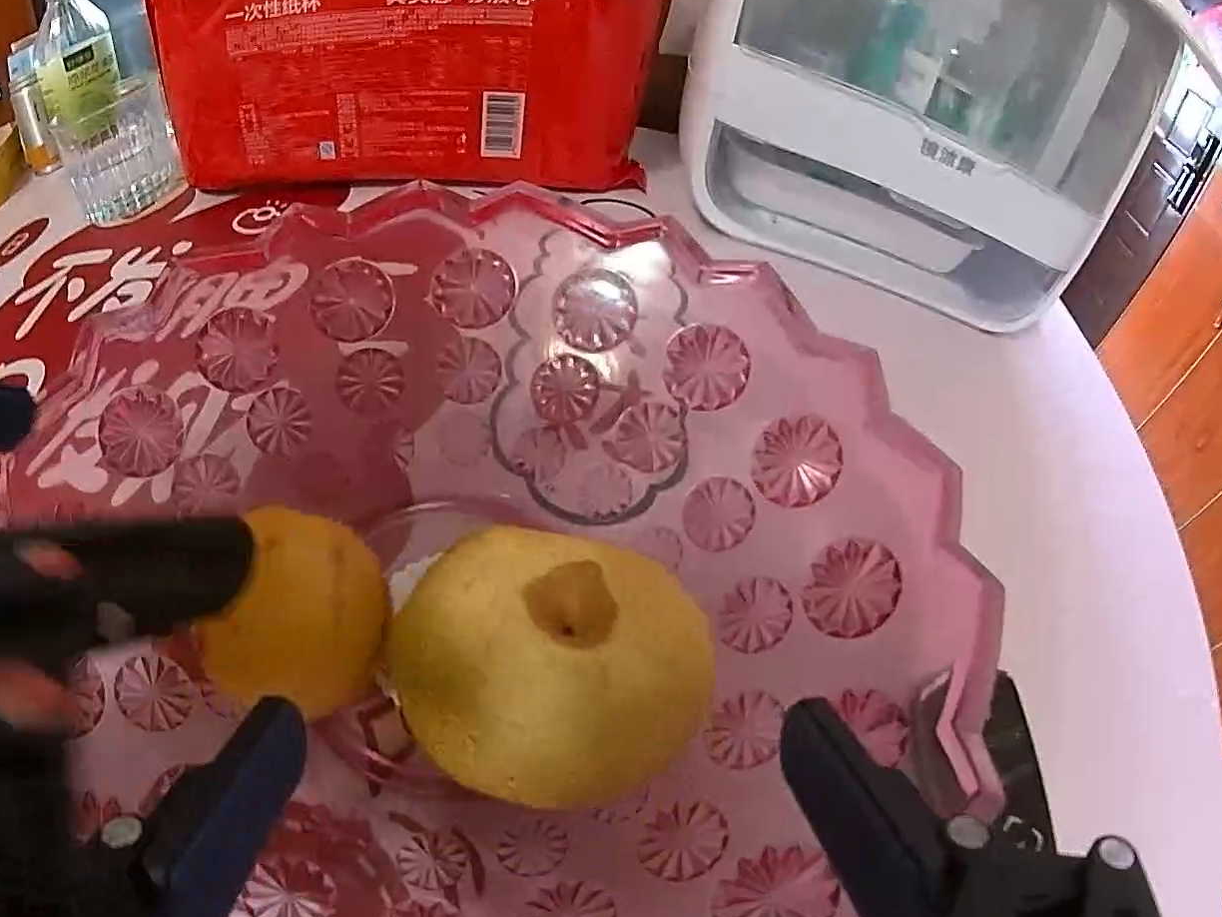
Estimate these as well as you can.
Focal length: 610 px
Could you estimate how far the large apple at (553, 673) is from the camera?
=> 11.2cm
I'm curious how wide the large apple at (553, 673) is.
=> 7.0cm
